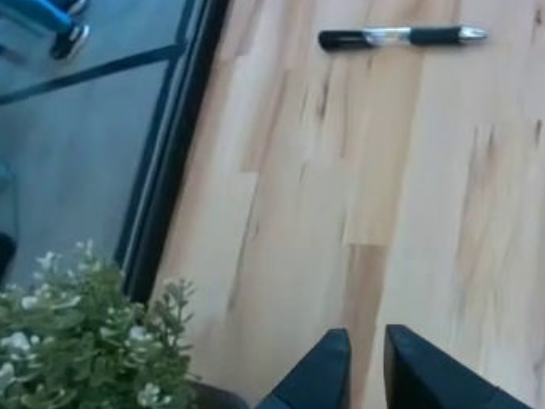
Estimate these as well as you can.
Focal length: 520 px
1. Say how far the tool tip is from the potted plant.
A. 606 mm
B. 309 mm
C. 157 mm
C. 157 mm
